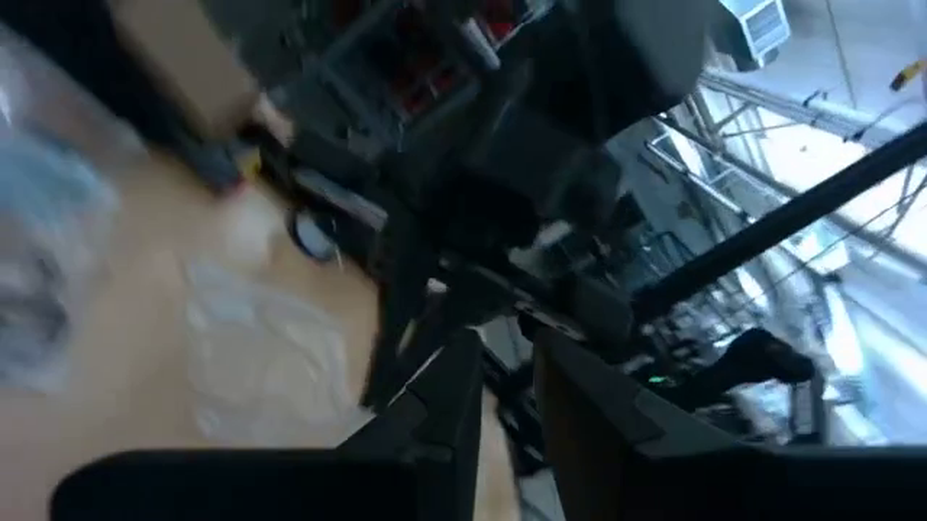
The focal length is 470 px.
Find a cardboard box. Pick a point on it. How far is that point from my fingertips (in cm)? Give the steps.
Where the fingertips would meet: pixel (510, 346), depth ≈ 11.0 cm
Cardboard box: pixel (165, 29), depth ≈ 35.1 cm
Forward = object depth − fingertip depth = 35.1 − 11.0 = 24.1 cm
Right of the fingertips ≈ -23.8 cm
Down from the fingertips ≈ -19.7 cm
Straight-line distance = √(forward² + right² + down²) = √(24.1² + (-23.8)² + (-19.7)²) = 39.2 cm
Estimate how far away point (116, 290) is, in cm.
29.6
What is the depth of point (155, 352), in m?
0.29
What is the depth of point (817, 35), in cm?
335.2
